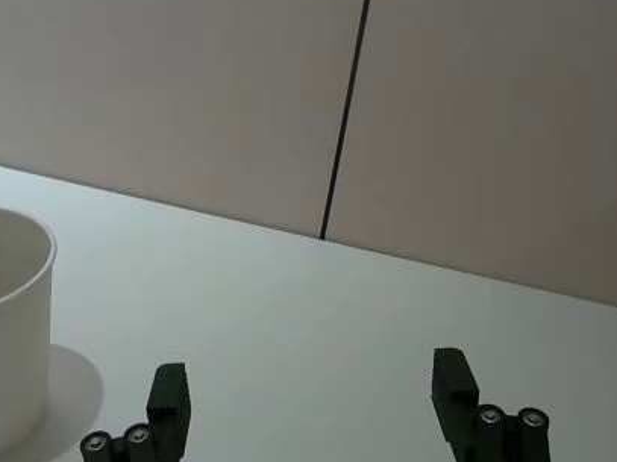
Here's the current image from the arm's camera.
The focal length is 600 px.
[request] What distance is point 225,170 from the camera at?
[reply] 59.0 centimeters
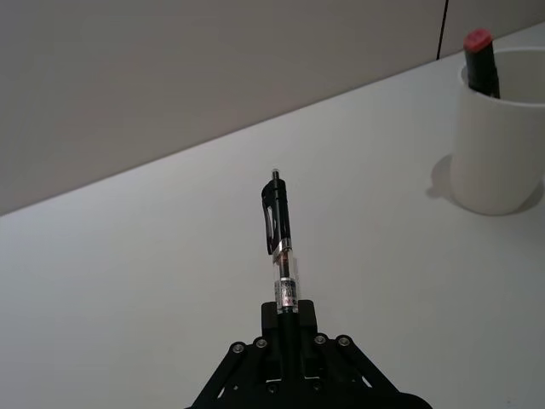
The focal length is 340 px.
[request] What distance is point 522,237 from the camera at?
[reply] 30.1 centimeters
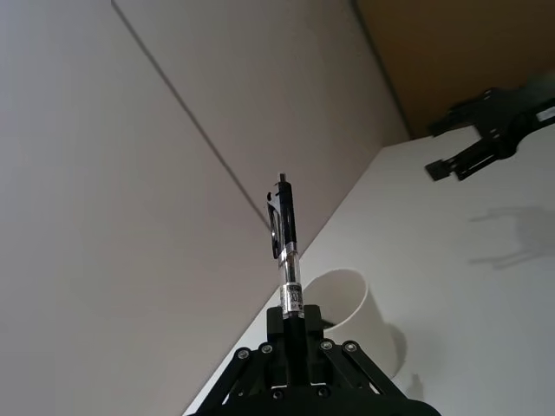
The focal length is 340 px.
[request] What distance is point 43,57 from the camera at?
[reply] 43.1 centimeters
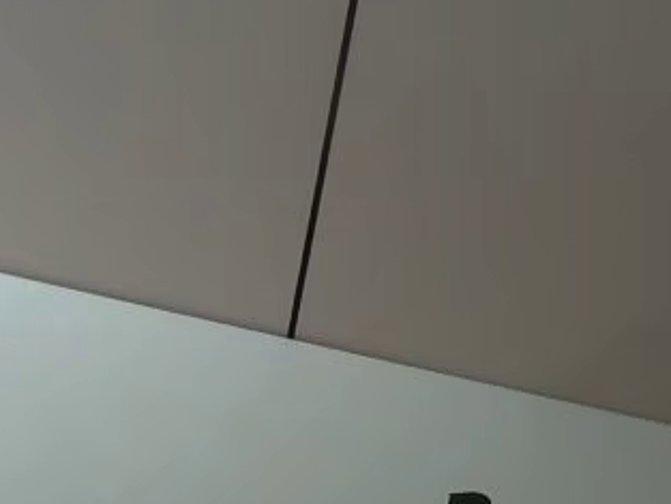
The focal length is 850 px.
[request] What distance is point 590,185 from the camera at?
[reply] 53.9 centimeters
